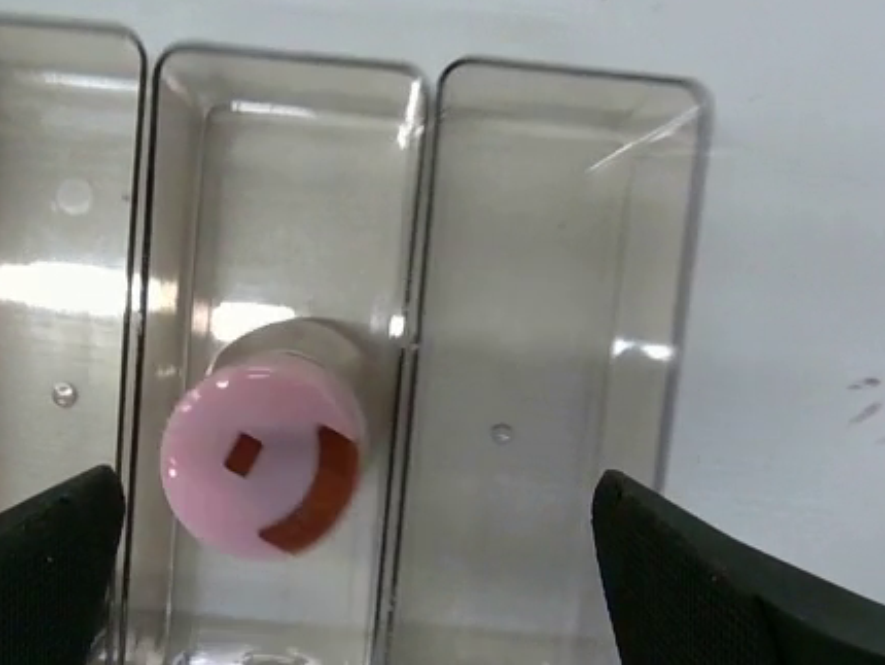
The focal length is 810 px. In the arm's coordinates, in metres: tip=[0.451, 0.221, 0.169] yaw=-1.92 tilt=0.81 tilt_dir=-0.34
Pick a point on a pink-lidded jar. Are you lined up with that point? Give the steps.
Pink-lidded jar: at (262, 456)
Spot straight below the gripper: (363, 455)
Error right in the picture: about -0.023 m
Error up in the picture: about 0.000 m
Picture right, in the arm's axes = (cos(yaw), sin(yaw)) = (cos(-1.92), sin(-1.92)) = (-0.342, -0.940)
Picture up, in the arm's axes = (-sin(yaw), cos(yaw)) = (0.940, -0.342)
Move = error right * picture right + error up * picture up = -0.023 * (-0.342, -0.940) + 0.000 * (0.940, -0.342) = (0.008, 0.022) m
Target = tip + move = (0.451, 0.221) + (0.008, 0.022) = (0.459, 0.243) m
Length of the move = sqrt(0.008^2 + 0.022^2) = 0.023 m
Lined up (within 0.02 m)? 0.023 >= 0.02, so no
